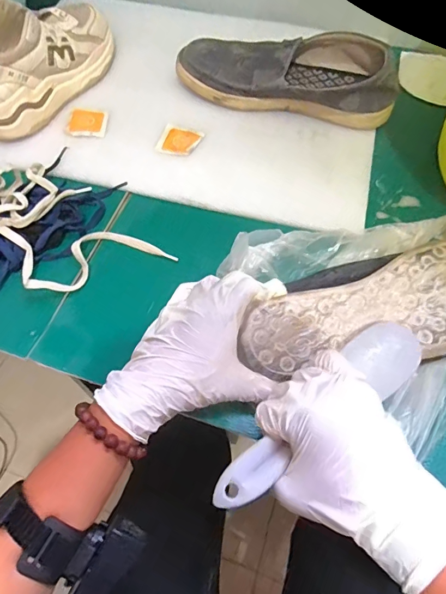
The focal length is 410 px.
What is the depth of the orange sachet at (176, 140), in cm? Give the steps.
Opposite edges: (156, 148), (203, 134)
Physical span across the view ≈ 5.9 cm
Span in the image = √((203 - 156)² + (148 - 134)²) = 49 px
Depth = focal length × physical span / span in the image = 410 × 5.9 / 49 = 49.4 cm
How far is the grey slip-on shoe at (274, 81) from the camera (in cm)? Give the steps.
Opposite edges: (178, 52), (399, 88)
Physical span across the view ≈ 27.3 cm
Span in the image = √((399 - 178)² + (88 - 52)²) = 224 px
Depth = focal length × physical span / span in the image = 410 × 27.3 / 224 = 50.0 cm
